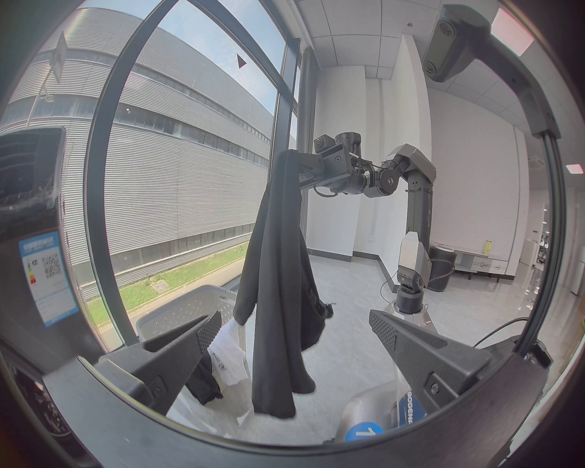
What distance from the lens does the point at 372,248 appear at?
2.204 metres

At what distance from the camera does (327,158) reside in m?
0.221

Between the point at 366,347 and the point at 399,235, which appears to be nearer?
the point at 366,347

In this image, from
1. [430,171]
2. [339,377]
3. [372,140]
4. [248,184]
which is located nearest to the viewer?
[430,171]

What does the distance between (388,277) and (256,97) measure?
7.169 feet

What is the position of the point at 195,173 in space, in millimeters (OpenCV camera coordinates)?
(-540, -340, 755)

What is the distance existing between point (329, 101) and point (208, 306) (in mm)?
2562

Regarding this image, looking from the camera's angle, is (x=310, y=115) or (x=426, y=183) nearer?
(x=426, y=183)

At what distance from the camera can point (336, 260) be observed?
6.727ft

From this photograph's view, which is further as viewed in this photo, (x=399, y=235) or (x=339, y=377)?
(x=399, y=235)

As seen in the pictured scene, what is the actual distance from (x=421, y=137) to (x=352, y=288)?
1509mm

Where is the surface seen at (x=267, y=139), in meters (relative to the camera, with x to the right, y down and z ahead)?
(-0.246, -0.899, 1.346)

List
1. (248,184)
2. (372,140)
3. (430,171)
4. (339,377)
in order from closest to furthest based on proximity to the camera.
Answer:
(430,171) < (339,377) < (248,184) < (372,140)

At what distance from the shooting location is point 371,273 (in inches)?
69.99

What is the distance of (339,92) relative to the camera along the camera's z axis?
1.686m

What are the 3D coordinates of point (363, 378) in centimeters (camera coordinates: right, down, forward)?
(33.3, 69.0, 58.1)

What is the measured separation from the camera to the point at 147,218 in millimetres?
545

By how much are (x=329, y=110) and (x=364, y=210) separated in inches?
57.34

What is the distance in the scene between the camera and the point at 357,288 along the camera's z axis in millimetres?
1425

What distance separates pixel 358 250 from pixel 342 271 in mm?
684

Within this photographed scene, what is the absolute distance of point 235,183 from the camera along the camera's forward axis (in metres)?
1.075

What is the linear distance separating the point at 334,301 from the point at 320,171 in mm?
1185

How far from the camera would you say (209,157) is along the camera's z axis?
2.685ft
